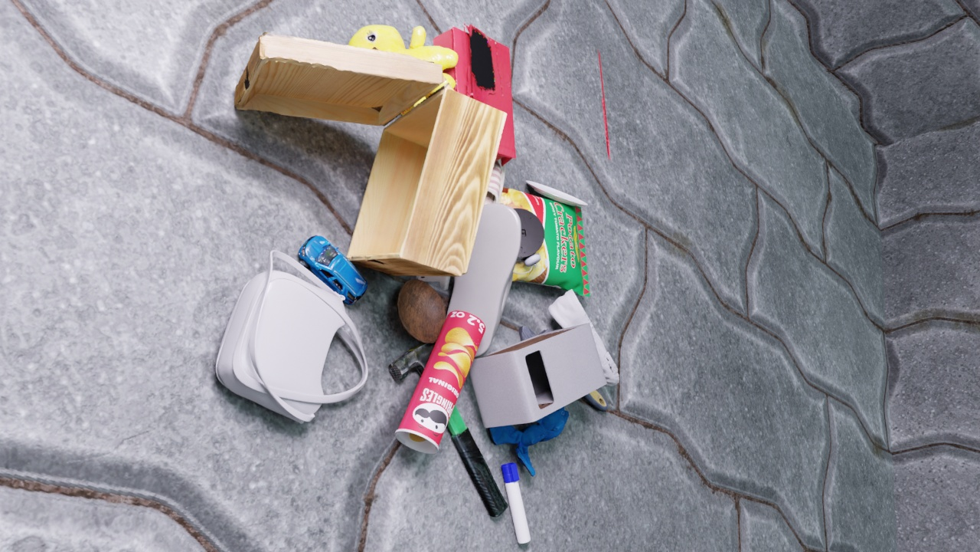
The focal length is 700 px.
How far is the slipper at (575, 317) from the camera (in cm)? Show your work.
Edges: (559, 296), (609, 384)
True span parallel to the image plane ≈ 20.2 cm
Apparent span = √((609 − 559)² + (384 − 296)²) = 101 px
Distance = focal length × true span / apparent span = 700 × 20.2 / 101 = 140.0 cm
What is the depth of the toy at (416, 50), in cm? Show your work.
Edges: (364, 25), (434, 93)
True span parallel to the image plane ≈ 16.1 cm
Apparent span = √((434 − 364)² + (93 − 25)²) = 98 px
Distance = focal length × true span / apparent span = 700 × 16.1 / 98 = 115.0 cm
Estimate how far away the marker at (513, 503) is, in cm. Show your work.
Edges: (508, 462), (523, 545)
True span parallel to the image plane ≈ 14.5 cm
Apparent span = √((523 − 508)² + (545 − 462)²) = 84 px
Distance = focal length × true span / apparent span = 700 × 14.5 / 84 = 120.8 cm
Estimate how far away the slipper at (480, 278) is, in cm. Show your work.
Edges: (520, 219), (477, 353)
True span parallel to the image plane ≈ 24.2 cm
Apparent span = √((520 − 477)² + (353 − 219)²) = 141 px
Distance = focal length × true span / apparent span = 700 × 24.2 / 141 = 120.1 cm
